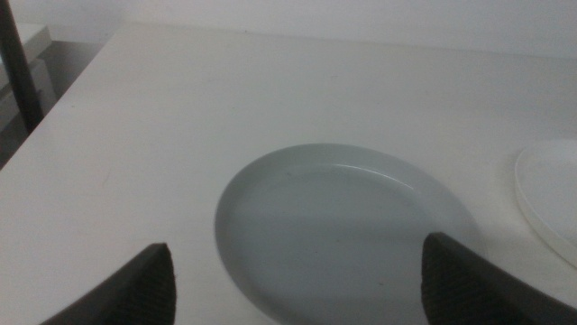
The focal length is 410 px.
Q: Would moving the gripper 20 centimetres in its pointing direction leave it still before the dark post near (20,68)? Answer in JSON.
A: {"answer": true}
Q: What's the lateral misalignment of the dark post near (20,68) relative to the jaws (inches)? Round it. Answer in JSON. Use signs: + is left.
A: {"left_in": 10}
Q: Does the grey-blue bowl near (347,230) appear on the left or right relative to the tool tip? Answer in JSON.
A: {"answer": "right"}
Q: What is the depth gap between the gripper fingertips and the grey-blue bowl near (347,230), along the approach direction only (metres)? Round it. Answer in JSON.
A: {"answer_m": 0.16}
